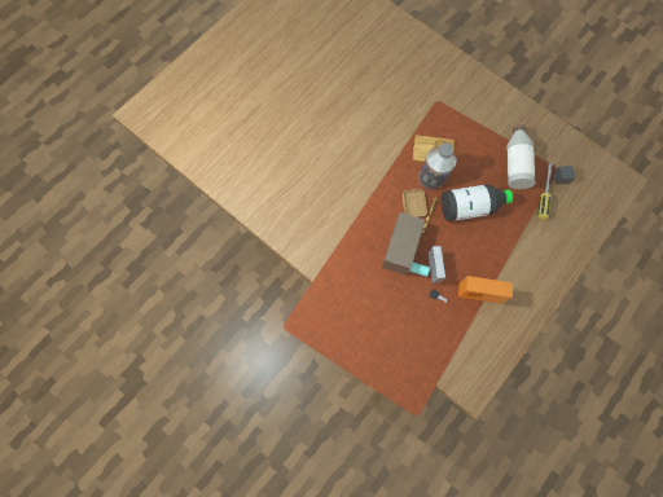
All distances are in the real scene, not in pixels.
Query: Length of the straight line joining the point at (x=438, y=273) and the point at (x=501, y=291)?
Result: 5.4 in.
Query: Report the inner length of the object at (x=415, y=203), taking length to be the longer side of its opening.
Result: 2.5 in.
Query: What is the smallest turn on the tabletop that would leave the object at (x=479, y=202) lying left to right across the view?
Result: 10°.
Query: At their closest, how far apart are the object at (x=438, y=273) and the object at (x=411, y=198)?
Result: 3.4 in.
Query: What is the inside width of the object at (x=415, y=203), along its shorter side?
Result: 1.8 in.
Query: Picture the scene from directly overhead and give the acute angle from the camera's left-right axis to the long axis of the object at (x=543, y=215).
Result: 76°.
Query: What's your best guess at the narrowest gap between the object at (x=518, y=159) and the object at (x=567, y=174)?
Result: 2.4 in.
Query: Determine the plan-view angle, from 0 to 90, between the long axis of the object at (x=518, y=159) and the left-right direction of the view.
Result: 86°.
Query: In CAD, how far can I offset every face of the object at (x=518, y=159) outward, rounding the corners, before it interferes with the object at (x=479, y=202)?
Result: 0.9 in.
